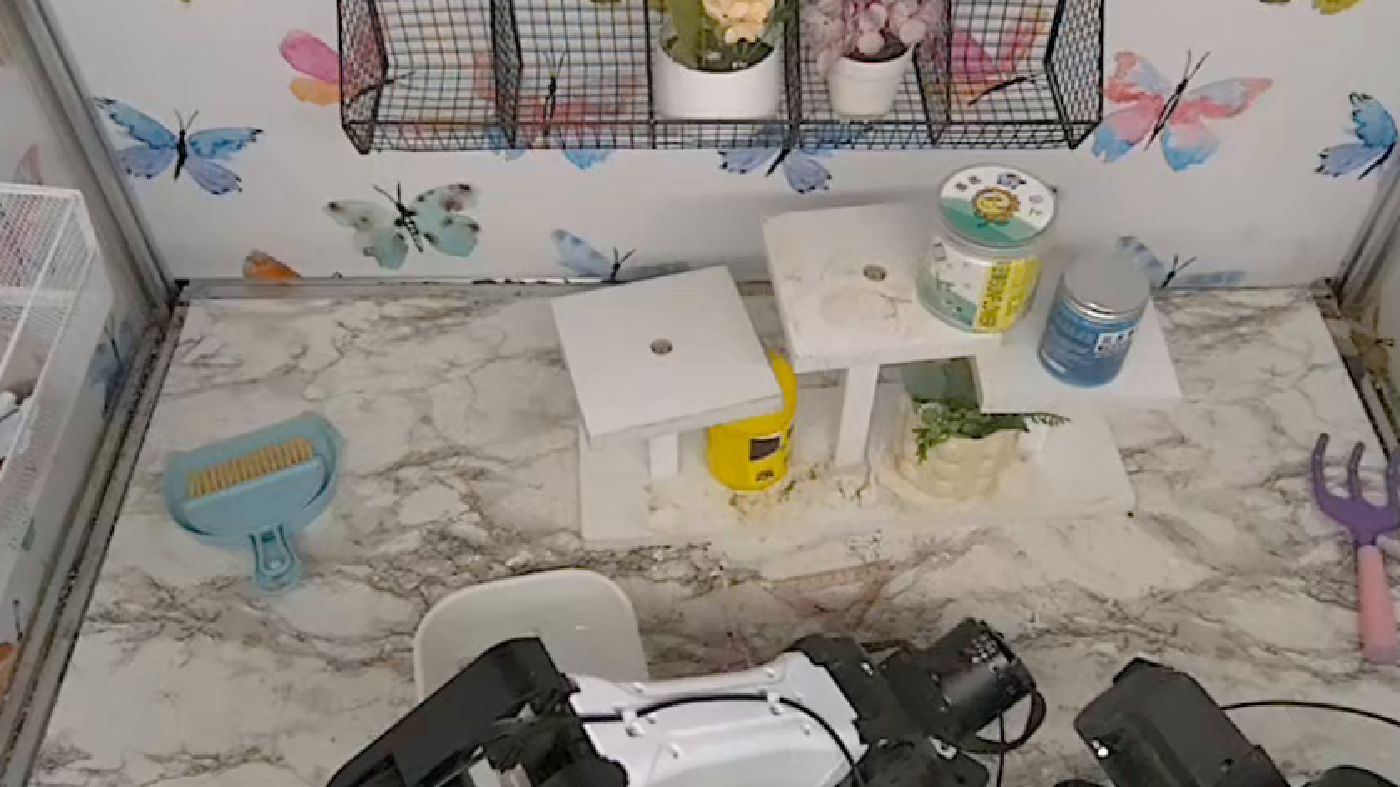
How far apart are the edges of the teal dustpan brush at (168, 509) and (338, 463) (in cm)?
14.3
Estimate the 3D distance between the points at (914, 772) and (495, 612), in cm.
36.5
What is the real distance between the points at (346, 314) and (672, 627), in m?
0.470
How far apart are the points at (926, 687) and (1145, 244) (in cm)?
67.8
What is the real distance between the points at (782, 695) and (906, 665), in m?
0.135
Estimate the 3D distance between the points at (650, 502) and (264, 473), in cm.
33.4
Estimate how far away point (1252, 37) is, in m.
1.041
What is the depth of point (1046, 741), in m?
0.940
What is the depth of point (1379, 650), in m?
0.976
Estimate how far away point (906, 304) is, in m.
0.908
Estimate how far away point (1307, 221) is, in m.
1.182
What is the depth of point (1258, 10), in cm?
104.2
